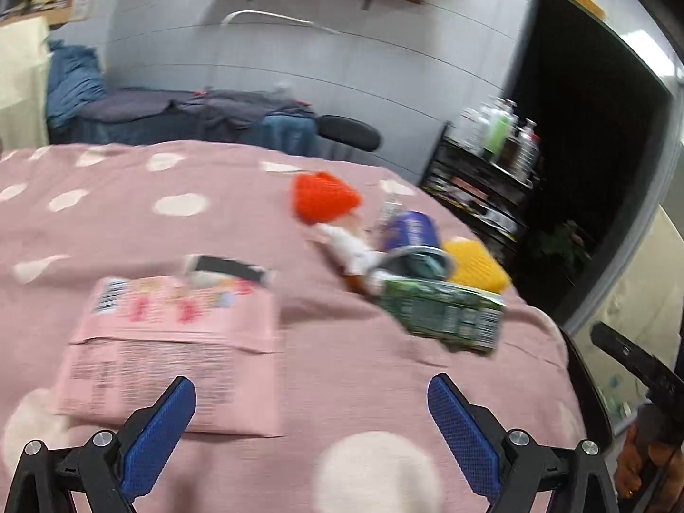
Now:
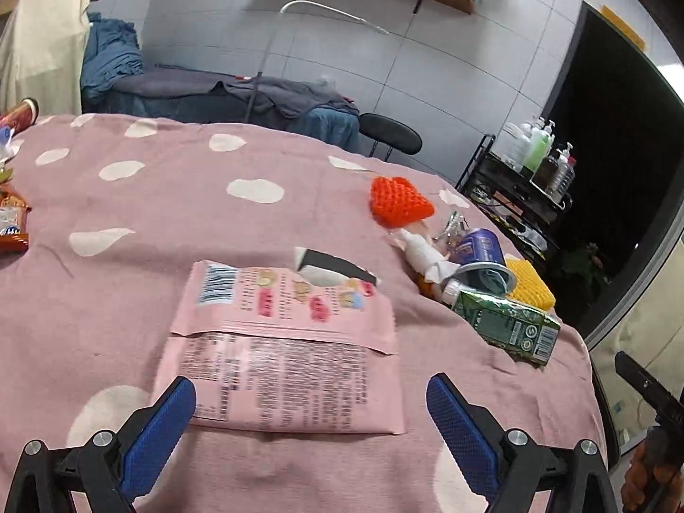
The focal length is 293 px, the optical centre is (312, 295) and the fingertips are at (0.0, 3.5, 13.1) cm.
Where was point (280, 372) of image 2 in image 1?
[144, 372]
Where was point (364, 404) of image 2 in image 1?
[226, 403]
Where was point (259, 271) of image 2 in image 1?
[147, 280]
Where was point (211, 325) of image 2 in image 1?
[95, 333]
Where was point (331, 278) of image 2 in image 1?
[213, 281]
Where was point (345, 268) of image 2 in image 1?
[232, 269]
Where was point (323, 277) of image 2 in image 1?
[207, 280]
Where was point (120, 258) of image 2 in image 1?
[51, 281]
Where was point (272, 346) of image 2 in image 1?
[140, 348]
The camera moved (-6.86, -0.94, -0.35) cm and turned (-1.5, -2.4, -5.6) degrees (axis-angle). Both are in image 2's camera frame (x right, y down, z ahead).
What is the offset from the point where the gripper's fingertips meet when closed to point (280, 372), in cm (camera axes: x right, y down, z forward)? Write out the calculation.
In image 1: (144, 372)
Lens distortion: too large to triangulate
Depth ~ 13.6 cm
Right of the camera = (x - centre x) * depth / focal length = (280 - 312) * 13.6 / 293 = -1.5 cm
Down from the camera = (y - centre y) * depth / focal length = (372 - 295) * 13.6 / 293 = 3.6 cm
Offset = (right, down, depth) - fingertips = (-1.5, 3.6, 13.6) - (0.0, 3.5, 13.1) = (-1.5, 0.1, 0.5) cm
Would closing now pinch that exact spot? yes
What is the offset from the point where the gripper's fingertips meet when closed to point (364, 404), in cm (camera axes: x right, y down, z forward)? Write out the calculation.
In image 1: (226, 403)
Lens distortion: small
With the camera's turn undone = (226, 403) rotated by (1.5, 2.4, 5.6) degrees = (230, 385)
Parallax in x = 230 - 364 = -134 px
Pixels from centre = 230 - 312 = -82 px
Depth = (focal length * move right - pixels from centre * move ahead) / parallax = (293 * (-6.86) - (-82) * (-0.35)) / (-134) = (-2009.98 - 28.7) / (-134) = -2038.68 / (-134) = 15.2 cm
Right of the camera ~ 2.9 cm
Down from the camera ~ 6.0 cm
Offset = (right, down, depth) - fingertips = (2.9, 6.0, 15.2) - (0.0, 3.5, 13.1) = (2.9, 2.5, 2.1) cm
Would closing now pinch that exact spot? no
